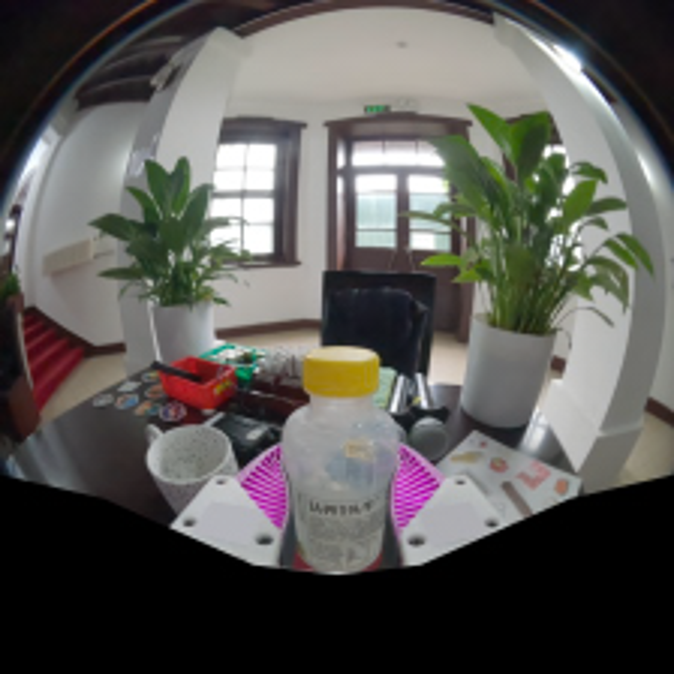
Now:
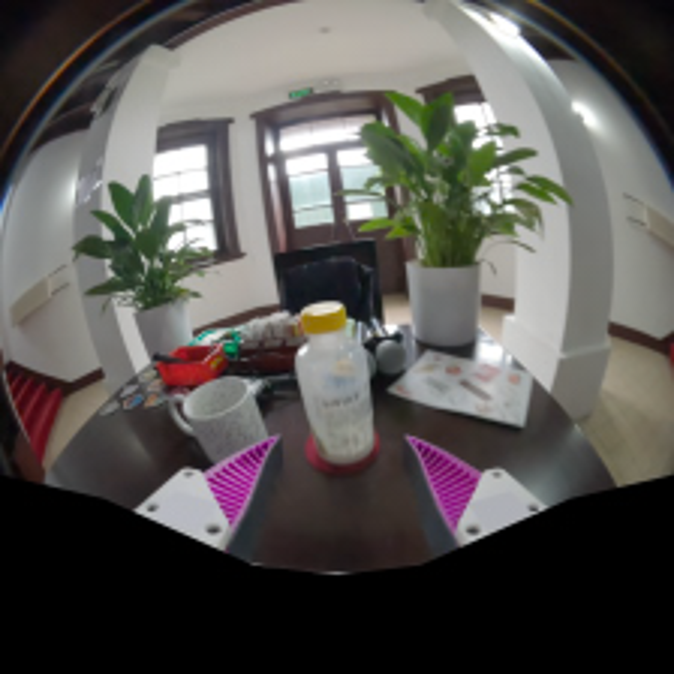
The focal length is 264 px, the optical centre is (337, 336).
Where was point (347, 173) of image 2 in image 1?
[415, 199]
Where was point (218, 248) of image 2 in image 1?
[273, 251]
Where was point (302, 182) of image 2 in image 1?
[369, 200]
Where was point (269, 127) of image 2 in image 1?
[342, 139]
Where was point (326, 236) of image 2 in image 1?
[385, 261]
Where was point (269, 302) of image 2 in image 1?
[316, 317]
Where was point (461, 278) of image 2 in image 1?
[533, 348]
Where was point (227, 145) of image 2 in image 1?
[297, 150]
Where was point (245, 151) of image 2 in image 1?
[315, 159]
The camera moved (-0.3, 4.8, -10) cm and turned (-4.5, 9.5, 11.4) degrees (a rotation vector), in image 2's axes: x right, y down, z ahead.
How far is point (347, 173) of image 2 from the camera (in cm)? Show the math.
Same point in image 1: (415, 199)
Lens distortion: too large to triangulate
Estimated depth ≈ 305.1 cm
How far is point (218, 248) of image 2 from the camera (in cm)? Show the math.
Same point in image 1: (273, 251)
Lens distortion: too large to triangulate
Estimated depth ≈ 308.8 cm
